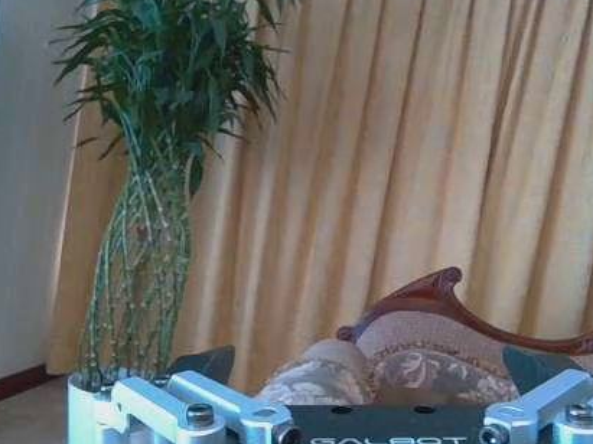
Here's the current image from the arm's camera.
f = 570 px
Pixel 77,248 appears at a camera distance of 276.6 cm.
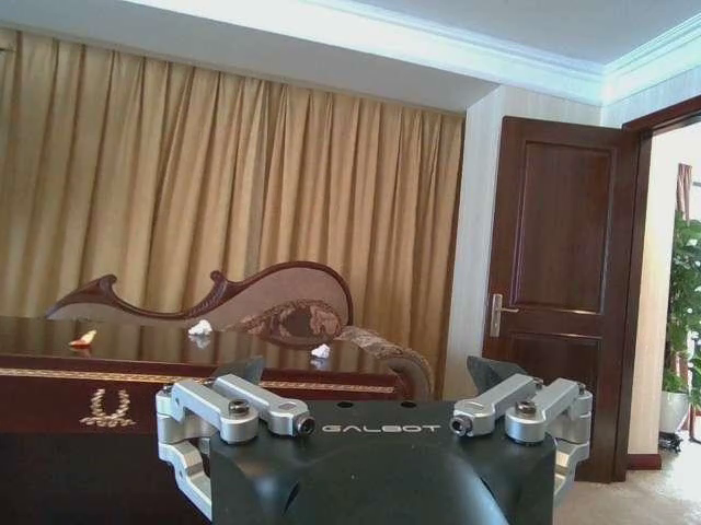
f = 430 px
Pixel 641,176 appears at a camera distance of 247.9 cm.
